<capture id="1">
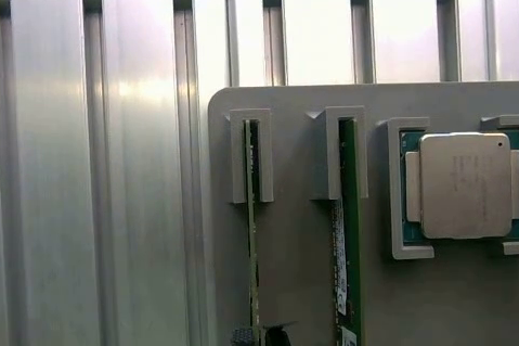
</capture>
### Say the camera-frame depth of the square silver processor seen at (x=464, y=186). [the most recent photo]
Its depth is about 17.2 cm.

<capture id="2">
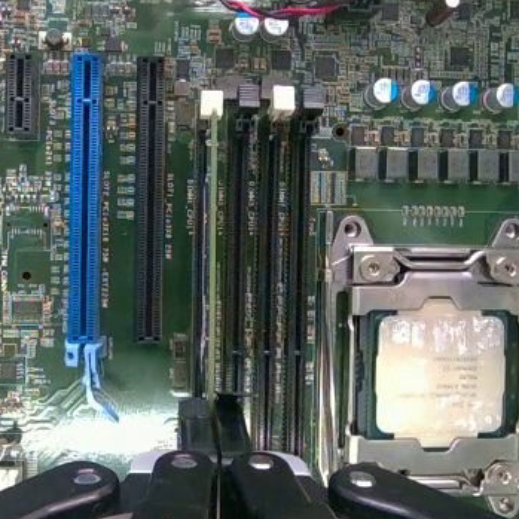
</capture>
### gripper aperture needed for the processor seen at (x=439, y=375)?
My estimate is 4.4 cm.

